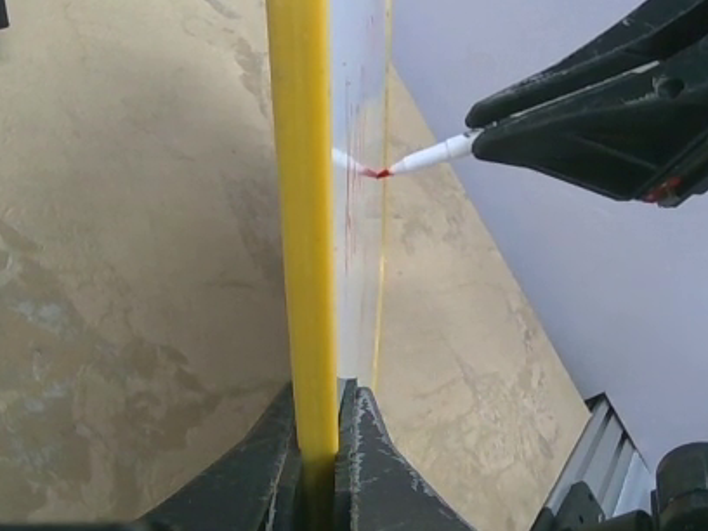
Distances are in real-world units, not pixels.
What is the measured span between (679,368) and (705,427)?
0.225 ft

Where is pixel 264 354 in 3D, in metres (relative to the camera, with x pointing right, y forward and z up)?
(-0.046, 0.352, -0.047)

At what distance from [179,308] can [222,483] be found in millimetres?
236

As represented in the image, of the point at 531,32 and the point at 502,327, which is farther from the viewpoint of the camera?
the point at 531,32

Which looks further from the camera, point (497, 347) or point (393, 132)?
point (393, 132)

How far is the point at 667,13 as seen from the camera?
0.26 metres

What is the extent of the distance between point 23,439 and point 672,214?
627mm

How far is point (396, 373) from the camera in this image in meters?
0.44

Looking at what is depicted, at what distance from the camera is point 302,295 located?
90mm

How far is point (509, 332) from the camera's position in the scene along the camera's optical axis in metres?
0.63

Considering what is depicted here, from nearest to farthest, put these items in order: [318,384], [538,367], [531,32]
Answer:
[318,384] < [538,367] < [531,32]

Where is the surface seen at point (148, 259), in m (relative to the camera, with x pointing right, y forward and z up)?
(-0.097, 0.322, 0.003)

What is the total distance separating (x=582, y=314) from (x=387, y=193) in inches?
11.54

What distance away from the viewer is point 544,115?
0.28 meters

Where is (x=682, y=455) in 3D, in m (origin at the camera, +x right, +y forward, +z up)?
(0.215, 0.432, -0.124)

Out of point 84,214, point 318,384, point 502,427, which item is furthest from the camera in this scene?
point 502,427

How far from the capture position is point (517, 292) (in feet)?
2.30

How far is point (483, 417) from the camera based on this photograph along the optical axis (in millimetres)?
505

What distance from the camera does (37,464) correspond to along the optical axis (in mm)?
233

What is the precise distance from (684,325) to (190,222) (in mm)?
542

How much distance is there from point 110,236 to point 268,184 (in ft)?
0.47

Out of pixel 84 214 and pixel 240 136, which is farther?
pixel 240 136

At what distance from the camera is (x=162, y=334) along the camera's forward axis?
0.31 meters
